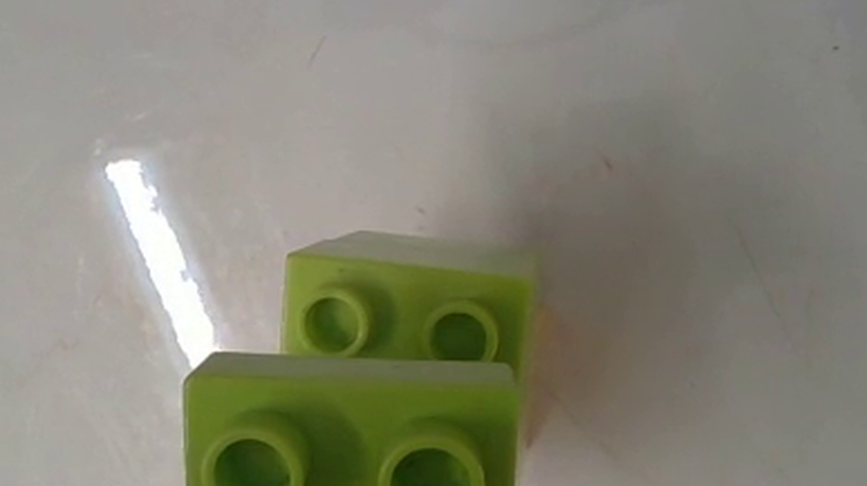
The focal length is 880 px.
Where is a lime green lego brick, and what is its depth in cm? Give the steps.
Location: (368, 294)
Endpoints: (288, 286), (531, 317)
Size in pixels = √((531 - 288)² + (317 - 286)²) = 245 px
Actual size ≈ 3.4 cm
Depth = focal length × actual size / size in pixels = 880 × 3.4 / 245 = 12.2 cm
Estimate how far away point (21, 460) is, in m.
0.227
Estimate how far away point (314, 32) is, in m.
0.185
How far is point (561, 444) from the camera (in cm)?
18.6
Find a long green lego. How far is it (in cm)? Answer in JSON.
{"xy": [348, 480], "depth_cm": 8.3}
